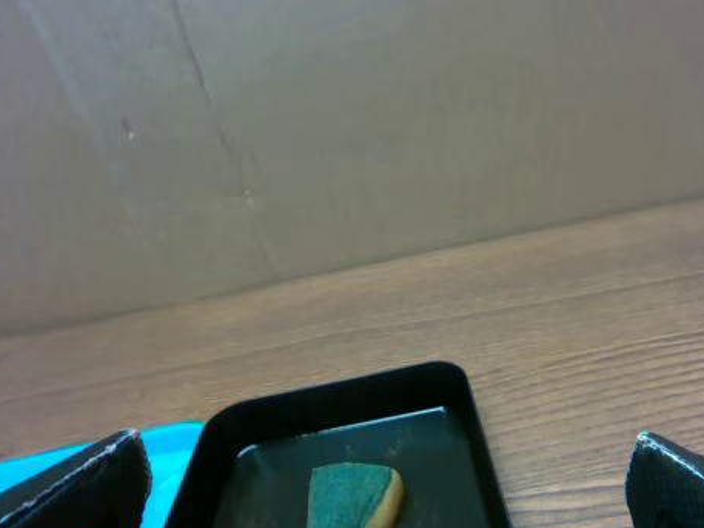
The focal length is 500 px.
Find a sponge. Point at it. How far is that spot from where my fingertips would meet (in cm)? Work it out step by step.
Where the fingertips would meet: at (384, 458), depth ≈ 9.5 cm
Sponge: at (345, 505), depth ≈ 27.8 cm
Ahead = object depth - fingertip depth = 27.8 - 9.5 = 18.3 cm
Right of the fingertips ≈ -2.2 cm
Down from the fingertips ≈ 9.4 cm
Total distance = sqrt(ahead^2 + right^2 + down^2) = sqrt(18.3^2 + (-2.2)^2 + 9.4^2) = 20.7 cm
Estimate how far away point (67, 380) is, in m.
0.54
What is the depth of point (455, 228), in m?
0.61
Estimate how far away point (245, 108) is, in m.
0.54
